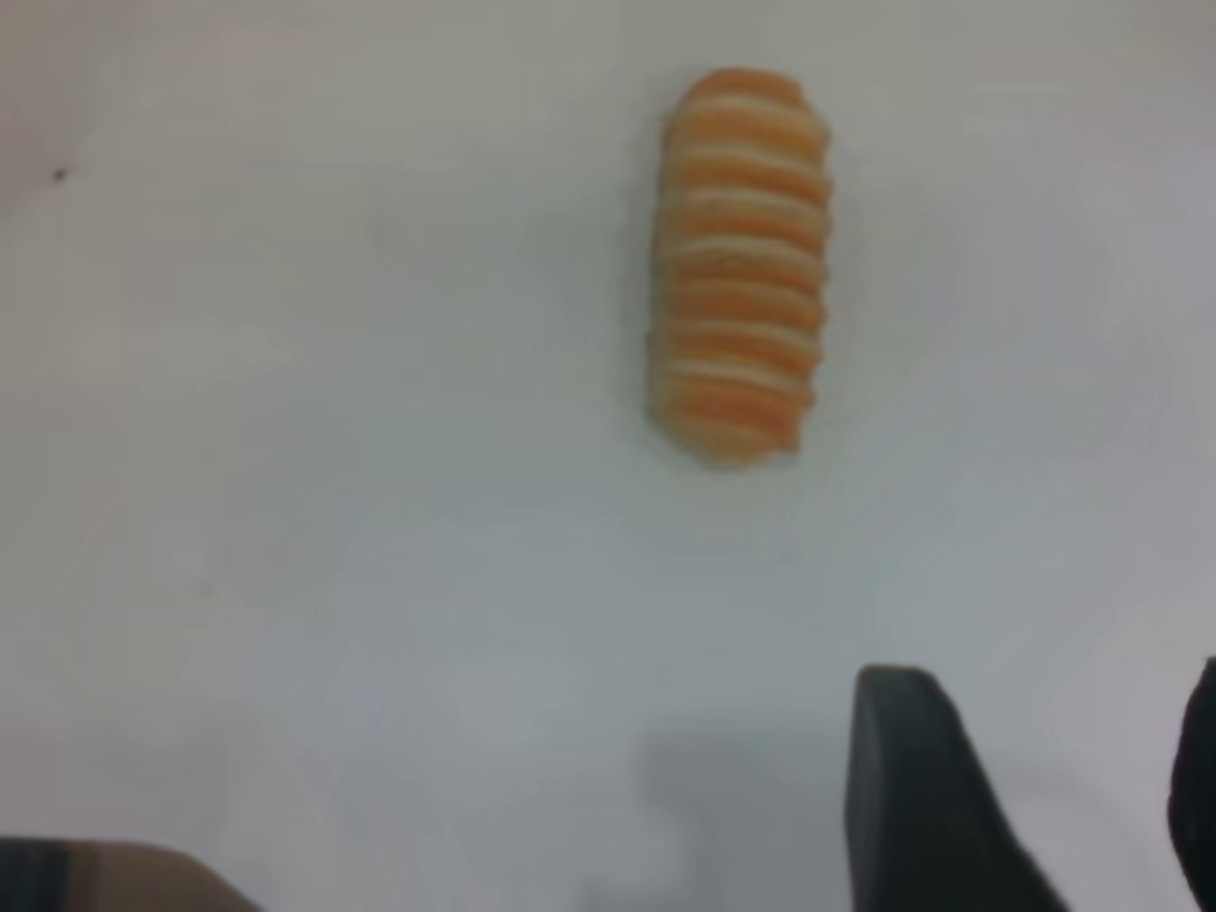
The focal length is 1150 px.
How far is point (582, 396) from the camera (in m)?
0.423
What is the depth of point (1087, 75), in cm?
46.0
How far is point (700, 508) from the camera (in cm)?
41.4
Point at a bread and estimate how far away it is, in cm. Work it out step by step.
Pixel: (740, 266)
Endpoints: (727, 461), (751, 69)
Span in pixels = √((751 - 727)² + (461 - 69)²) = 393 px
Actual span ≈ 14.5 cm
Depth = focal length × actual span / span in pixels = 1150 × 14.5 / 393 = 42.4 cm
